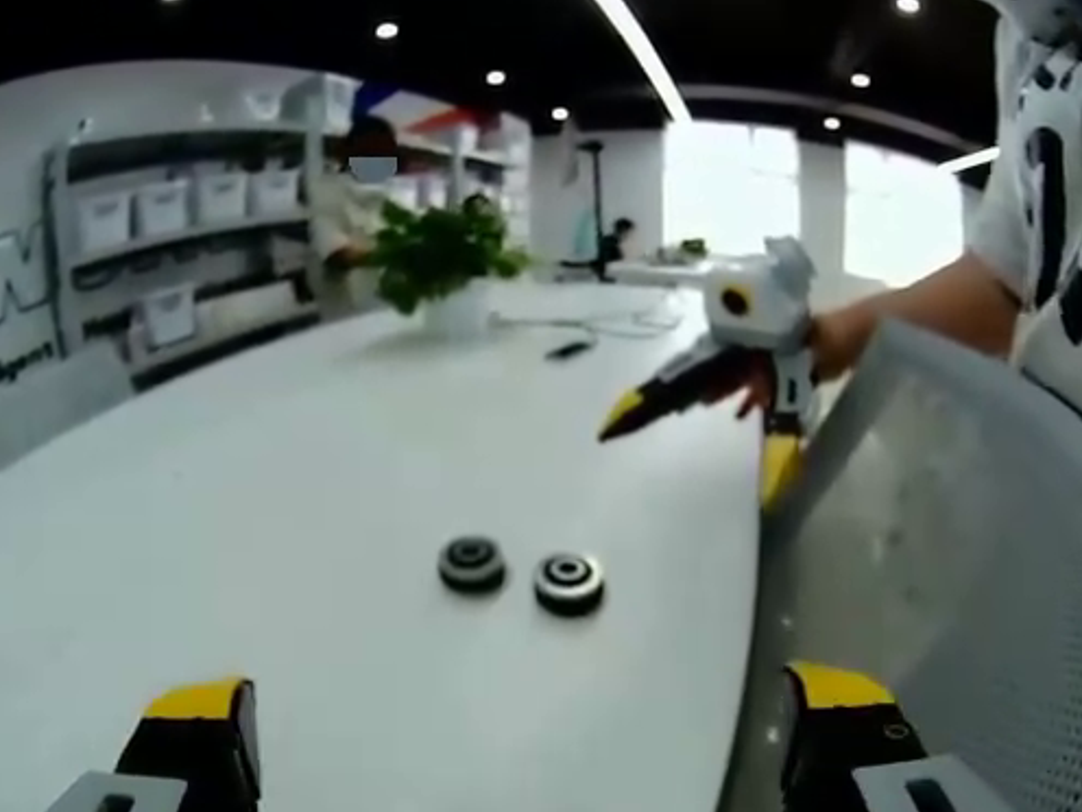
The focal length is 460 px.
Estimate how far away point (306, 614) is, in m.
0.27
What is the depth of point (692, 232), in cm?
434.0
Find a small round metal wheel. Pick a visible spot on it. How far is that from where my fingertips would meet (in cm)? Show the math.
Where the fingertips would meet: pixel (525, 683), depth ≈ 11.6 cm
Small round metal wheel: pixel (470, 562), depth ≈ 28.2 cm
Ahead = object depth - fingertip depth = 28.2 - 11.6 = 16.6 cm
Right of the fingertips ≈ -3.0 cm
Down from the fingertips ≈ 0.1 cm
Straight-line distance = √(ahead² + right² + down²) = √(16.6² + (-3.0)² + 0.1²) = 16.9 cm
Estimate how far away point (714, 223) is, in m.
4.19
